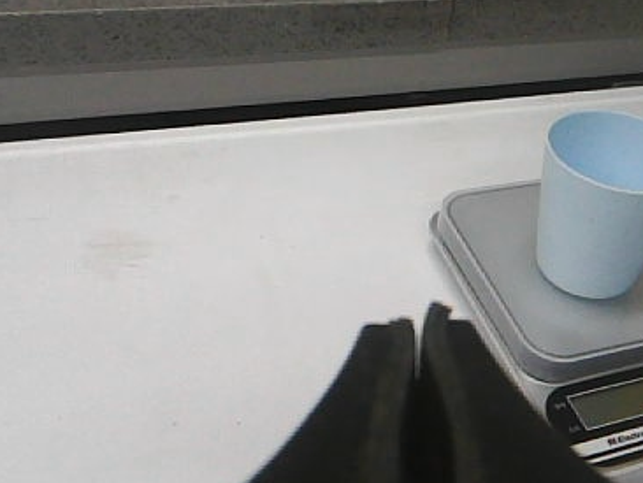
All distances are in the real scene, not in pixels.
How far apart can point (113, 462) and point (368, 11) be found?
348mm

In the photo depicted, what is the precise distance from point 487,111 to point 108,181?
0.970 ft

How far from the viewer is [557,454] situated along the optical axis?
0.084 meters

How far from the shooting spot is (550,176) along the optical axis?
1.400 feet

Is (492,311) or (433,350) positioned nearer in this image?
(433,350)

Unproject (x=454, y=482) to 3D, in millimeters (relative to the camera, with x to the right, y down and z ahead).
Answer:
(13, 23, 86)

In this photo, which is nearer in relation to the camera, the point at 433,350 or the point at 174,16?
the point at 433,350

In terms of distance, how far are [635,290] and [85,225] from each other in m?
0.331

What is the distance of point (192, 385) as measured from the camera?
1.501 ft

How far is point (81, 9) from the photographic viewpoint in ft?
1.859

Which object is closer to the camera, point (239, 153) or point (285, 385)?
point (285, 385)

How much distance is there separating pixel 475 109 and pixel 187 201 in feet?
0.818

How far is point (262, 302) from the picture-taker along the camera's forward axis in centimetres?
50.5

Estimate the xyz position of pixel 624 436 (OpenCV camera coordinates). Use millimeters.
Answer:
(146, 94, 411)

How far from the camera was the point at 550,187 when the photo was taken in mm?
431

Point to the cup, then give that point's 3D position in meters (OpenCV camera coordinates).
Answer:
(614, 204), at (0.140, -0.017, 0.403)

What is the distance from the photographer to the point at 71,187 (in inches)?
22.90

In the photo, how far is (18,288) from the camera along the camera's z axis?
0.509 m
